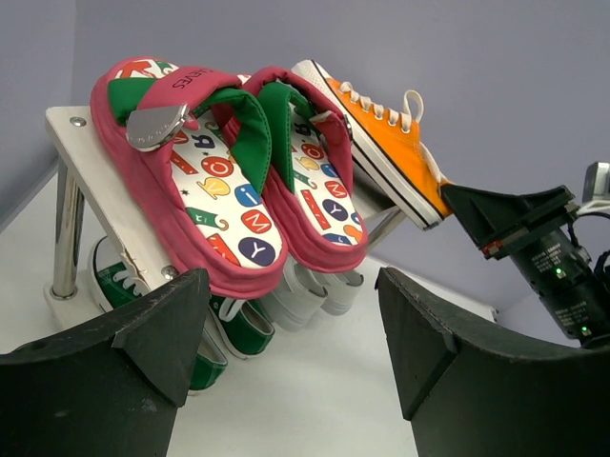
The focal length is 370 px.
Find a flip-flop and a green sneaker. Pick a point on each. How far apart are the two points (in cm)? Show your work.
Flip-flop: pixel (195, 189), depth ≈ 26.3 cm
Green sneaker: pixel (244, 327), depth ≈ 51.0 cm
Gap in the image plane ≈ 16.0 cm
Depth gap = 51.0 - 26.3 = 24.7 cm
Total distance = √(gap in the image plane² + depth gap²) = √(16.0² + 24.7²) = 29.4 cm
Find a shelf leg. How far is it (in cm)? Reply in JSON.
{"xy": [71, 200], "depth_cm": 35.2}
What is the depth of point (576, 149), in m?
0.698
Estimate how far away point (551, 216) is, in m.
0.358
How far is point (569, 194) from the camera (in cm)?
35.0
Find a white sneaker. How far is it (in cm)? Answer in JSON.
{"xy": [341, 286], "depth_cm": 62.3}
